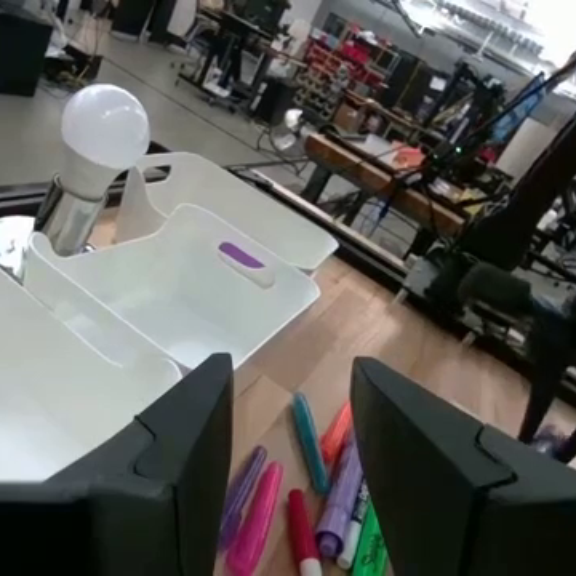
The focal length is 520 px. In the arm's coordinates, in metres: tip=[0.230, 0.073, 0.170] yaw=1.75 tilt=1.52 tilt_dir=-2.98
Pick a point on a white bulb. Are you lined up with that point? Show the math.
White bulb: pixel (104, 125)
Going straight down, the gripper lands: below the picture
Offset right in the picture ≈ -0.109 m
Offset up in the picture ≈ 0.250 m
Picture right, in the arm's axes = (cos(yaw), sin(yaw)) = (cos(1.75), sin(1.75)) = (-0.178, 0.984)
Picture up, in the arm's axes = (-sin(yaw), cos(yaw)) = (-0.984, -0.178)
Move = offset right × picture right + offset up × picture up = -0.109 × (-0.178, 0.984) + 0.250 × (-0.984, -0.178) = (-0.227, -0.152) m
Target = tip + move = (0.230, 0.073) + (-0.227, -0.152) = (0.003, -0.079) m
Distance to move = √((-0.227)² + (-0.152)²) = 0.273 m
Lined up (within 0.02 m)? 0.273 ≥ 0.02, so no
